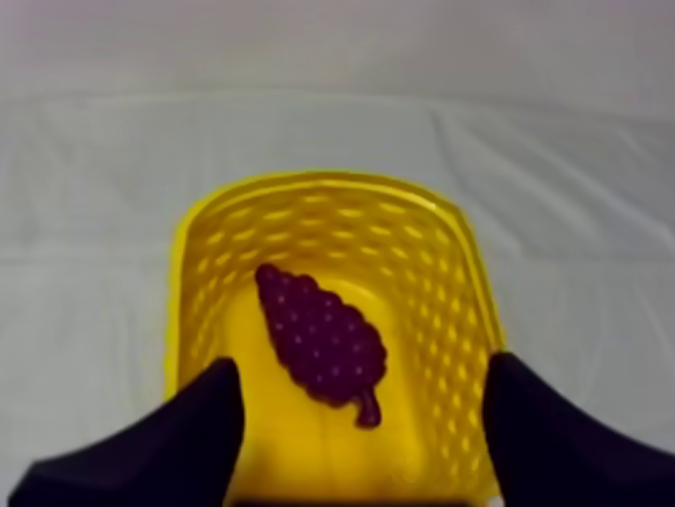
[INFO] yellow basket position in the image: 322,182
[INFO] grapes (x, y): 321,341
[INFO] the spot at pixel 208,88 ↔ the spot at pixel 505,117 distance: 31.9cm
